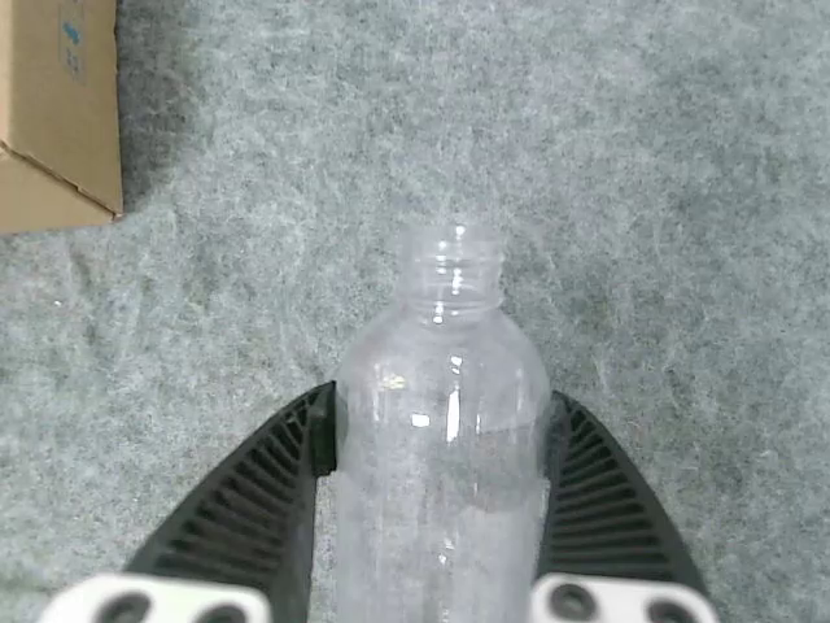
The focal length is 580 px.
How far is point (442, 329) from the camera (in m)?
0.123
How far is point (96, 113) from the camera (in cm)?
17.3
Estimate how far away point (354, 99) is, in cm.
19.3
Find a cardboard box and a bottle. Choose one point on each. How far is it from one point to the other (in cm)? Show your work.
Cardboard box: pixel (59, 100), depth ≈ 15.4 cm
Bottle: pixel (442, 382), depth ≈ 11.7 cm
Gap in the image plane ≈ 12.2 cm
Depth gap = 15.4 - 11.7 = 3.7 cm
Total distance = sqrt(gap in the image plane^2 + depth gap^2) = sqrt(12.2^2 + 3.7^2) = 12.7 cm
